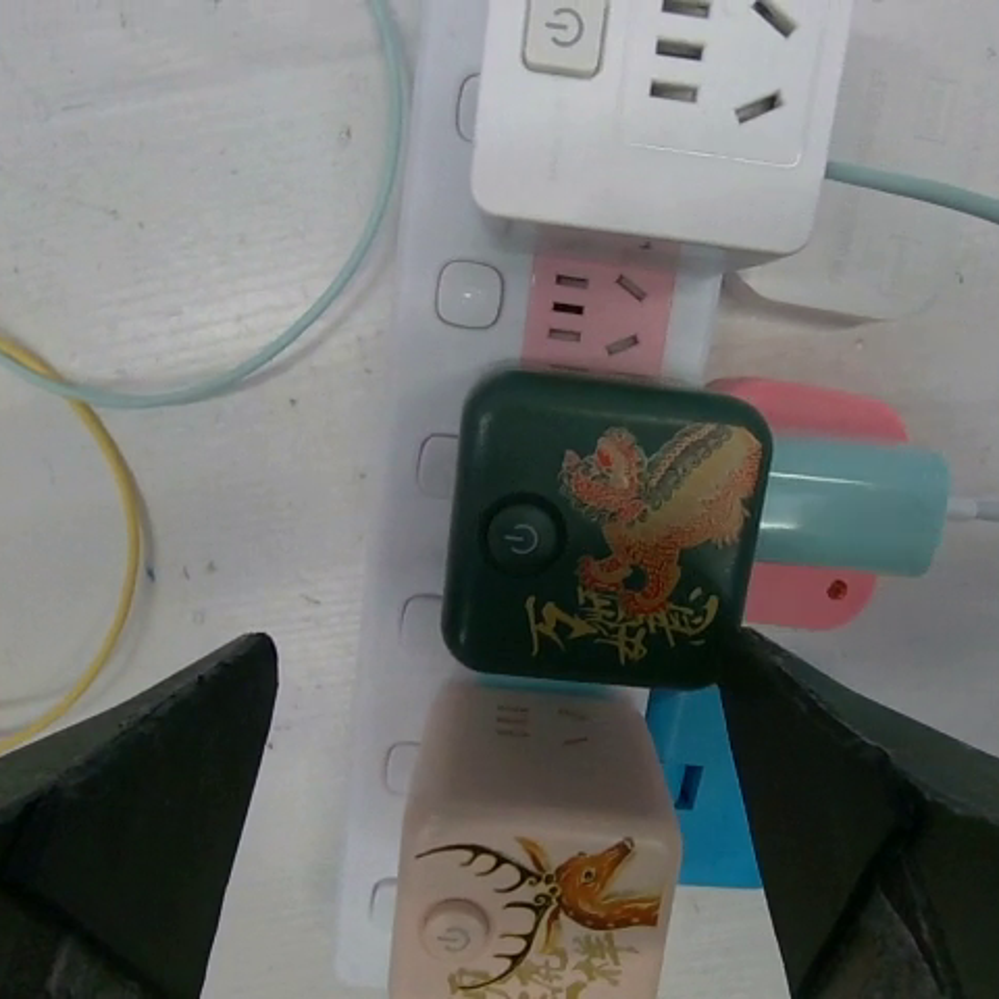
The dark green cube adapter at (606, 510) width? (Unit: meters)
About 0.054 m
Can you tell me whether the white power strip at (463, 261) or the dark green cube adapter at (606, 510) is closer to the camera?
The dark green cube adapter
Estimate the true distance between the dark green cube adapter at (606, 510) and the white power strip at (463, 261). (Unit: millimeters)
About 80 mm
